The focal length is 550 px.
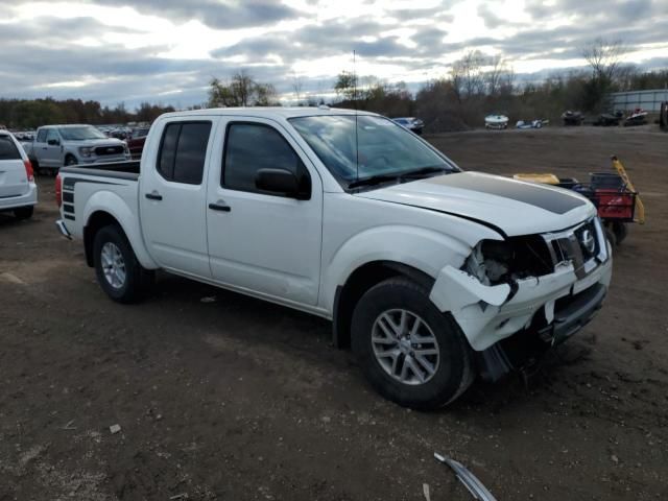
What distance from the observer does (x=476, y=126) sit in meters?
66.0

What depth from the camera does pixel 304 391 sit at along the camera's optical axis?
3982 millimetres

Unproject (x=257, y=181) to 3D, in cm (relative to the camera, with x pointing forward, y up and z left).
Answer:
(392, 49, 54)

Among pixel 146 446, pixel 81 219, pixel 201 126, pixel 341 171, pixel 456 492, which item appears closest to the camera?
pixel 456 492

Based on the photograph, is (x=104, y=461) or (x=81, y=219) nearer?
(x=104, y=461)

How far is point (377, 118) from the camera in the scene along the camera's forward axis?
5105mm

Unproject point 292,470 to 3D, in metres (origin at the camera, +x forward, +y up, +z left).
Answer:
(3.12, -1.24, 0.23)

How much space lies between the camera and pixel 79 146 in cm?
1812

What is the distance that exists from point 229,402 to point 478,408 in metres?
1.70

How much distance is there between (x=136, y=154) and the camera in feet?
79.8

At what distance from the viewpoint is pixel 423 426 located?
3475 mm

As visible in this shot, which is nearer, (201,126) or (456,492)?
(456,492)

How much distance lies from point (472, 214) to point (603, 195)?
4.75 metres

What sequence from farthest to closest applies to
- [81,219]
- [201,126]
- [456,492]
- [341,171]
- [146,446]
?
[81,219] > [201,126] > [341,171] > [146,446] > [456,492]

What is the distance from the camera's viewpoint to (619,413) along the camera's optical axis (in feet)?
11.6

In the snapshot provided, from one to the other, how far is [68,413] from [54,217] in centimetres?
942

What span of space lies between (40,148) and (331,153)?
18924mm

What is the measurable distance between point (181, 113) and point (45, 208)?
9.87 m

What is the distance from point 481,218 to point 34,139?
2115 cm

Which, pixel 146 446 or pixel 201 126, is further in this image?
pixel 201 126

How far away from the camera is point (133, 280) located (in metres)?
5.76

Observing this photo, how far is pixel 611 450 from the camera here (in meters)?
3.17

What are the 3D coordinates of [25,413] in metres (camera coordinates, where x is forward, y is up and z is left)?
(3.83, -1.13, 2.13)
